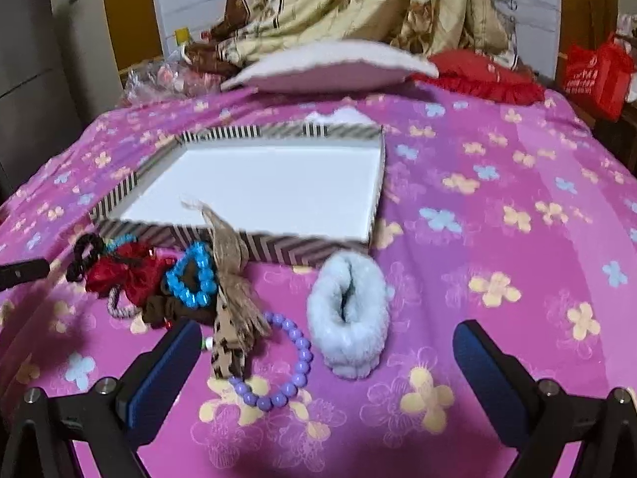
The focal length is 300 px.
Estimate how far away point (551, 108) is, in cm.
53.1
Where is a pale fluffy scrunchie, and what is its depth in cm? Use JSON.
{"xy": [348, 305], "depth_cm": 19.6}
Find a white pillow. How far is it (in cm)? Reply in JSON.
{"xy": [328, 65], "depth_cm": 51.7}
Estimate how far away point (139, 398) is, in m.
0.060
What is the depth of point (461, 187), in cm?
32.8
